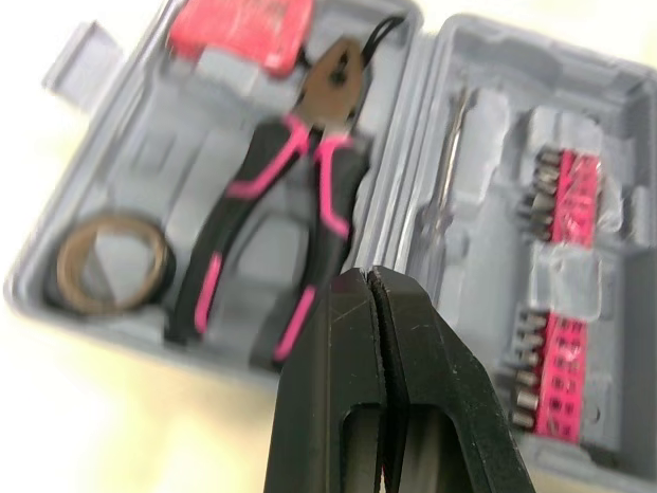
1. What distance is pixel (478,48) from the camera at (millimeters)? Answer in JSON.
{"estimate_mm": 210}
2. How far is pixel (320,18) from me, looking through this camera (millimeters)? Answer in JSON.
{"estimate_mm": 212}
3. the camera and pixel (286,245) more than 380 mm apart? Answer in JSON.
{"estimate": false}
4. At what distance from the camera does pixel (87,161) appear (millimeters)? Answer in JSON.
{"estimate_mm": 163}
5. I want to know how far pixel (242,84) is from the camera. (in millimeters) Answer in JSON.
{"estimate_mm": 186}
